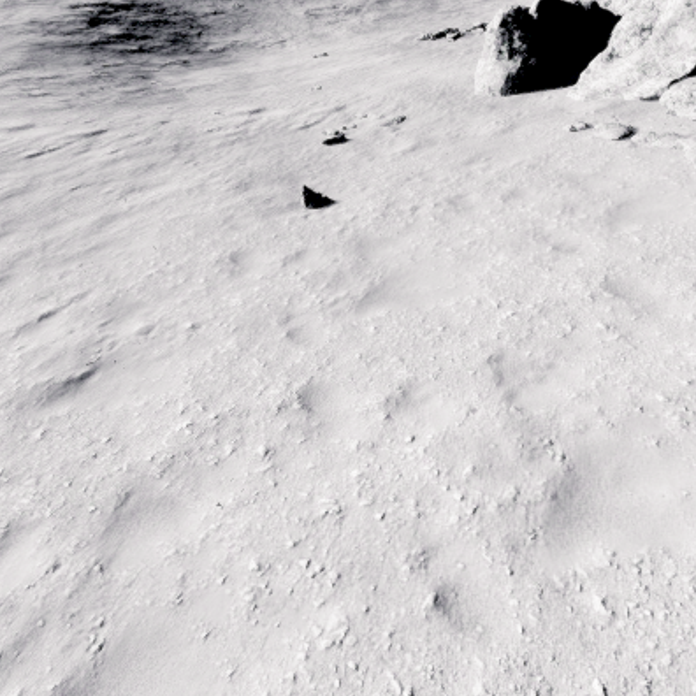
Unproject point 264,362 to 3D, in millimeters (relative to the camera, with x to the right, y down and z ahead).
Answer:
(-1070, 177, 7265)

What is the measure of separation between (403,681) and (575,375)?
3.57 metres

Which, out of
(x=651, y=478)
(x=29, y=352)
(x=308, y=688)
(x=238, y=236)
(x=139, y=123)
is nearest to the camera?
(x=308, y=688)

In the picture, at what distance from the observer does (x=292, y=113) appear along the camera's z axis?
19404 millimetres

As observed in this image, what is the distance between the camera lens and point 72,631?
470 cm

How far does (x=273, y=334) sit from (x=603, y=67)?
13062 millimetres

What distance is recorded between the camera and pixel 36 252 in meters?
10.9

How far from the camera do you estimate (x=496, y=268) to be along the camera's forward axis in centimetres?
823

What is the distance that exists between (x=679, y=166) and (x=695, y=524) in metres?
7.83

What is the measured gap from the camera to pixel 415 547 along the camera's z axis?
15.8ft

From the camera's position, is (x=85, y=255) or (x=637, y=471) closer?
(x=637, y=471)

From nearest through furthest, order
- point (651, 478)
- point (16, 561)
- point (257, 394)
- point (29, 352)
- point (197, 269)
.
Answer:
1. point (651, 478)
2. point (16, 561)
3. point (257, 394)
4. point (29, 352)
5. point (197, 269)

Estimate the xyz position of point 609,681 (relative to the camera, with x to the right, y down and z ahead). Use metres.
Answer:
(1.71, 2.17, 3.78)

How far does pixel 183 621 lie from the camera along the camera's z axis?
4.64 m

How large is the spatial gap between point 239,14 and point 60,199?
40.2 metres

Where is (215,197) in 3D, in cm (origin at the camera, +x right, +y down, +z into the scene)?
(-295, -337, 1241)

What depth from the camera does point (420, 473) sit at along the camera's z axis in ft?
17.7

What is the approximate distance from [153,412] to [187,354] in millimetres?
1113

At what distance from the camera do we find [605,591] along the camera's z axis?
4.24m

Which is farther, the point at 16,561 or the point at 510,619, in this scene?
the point at 16,561

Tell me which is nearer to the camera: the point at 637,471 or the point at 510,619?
the point at 510,619

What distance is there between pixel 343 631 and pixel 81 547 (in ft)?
8.67

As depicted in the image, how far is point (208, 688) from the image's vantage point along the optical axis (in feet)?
13.8
